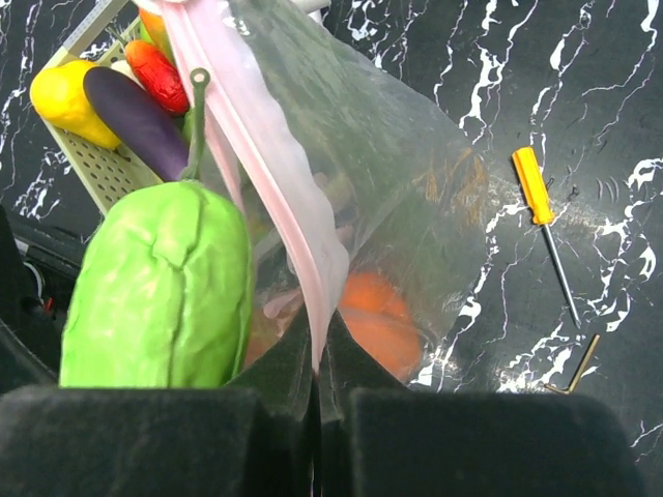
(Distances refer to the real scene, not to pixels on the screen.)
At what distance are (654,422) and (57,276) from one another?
2.081 feet

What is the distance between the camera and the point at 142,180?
50.3cm

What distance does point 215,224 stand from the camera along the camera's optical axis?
0.111m

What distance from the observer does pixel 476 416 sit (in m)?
0.034

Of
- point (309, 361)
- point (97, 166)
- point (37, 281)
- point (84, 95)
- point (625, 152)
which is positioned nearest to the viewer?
point (309, 361)

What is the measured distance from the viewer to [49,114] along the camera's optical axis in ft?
1.378

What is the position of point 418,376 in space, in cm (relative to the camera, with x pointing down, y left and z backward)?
(12.2, -8.2, -42.8)

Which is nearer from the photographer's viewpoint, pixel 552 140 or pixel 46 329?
pixel 46 329

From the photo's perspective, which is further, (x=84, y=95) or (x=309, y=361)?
(x=84, y=95)

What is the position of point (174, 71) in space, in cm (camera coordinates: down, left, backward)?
(-15.9, 14.1, -40.1)

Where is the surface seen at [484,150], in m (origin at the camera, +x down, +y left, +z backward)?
(-0.090, -0.140, -0.414)

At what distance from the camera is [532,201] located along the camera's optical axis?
0.392 metres

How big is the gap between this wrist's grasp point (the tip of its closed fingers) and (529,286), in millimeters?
317

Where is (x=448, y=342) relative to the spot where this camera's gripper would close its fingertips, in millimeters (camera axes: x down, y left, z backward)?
(69, -120, -273)

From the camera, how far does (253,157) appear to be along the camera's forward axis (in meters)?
0.110

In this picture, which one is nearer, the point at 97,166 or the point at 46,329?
the point at 46,329

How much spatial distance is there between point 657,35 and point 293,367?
450mm

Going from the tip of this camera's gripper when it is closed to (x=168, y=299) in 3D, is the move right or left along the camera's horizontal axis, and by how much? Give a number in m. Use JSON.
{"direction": "left", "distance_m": 0.026}

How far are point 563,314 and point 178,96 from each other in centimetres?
39.4

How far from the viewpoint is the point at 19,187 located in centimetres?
56.0

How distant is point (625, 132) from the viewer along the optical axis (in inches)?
15.13

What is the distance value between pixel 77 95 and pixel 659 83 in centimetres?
51.2

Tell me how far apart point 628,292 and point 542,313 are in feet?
0.231

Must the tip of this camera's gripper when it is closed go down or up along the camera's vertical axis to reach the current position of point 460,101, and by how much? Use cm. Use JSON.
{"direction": "up", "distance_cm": 15.5}

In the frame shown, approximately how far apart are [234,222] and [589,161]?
37.8 cm

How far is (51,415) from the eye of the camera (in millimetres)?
33

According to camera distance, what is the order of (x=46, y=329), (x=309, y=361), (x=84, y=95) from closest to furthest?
(x=309, y=361)
(x=46, y=329)
(x=84, y=95)
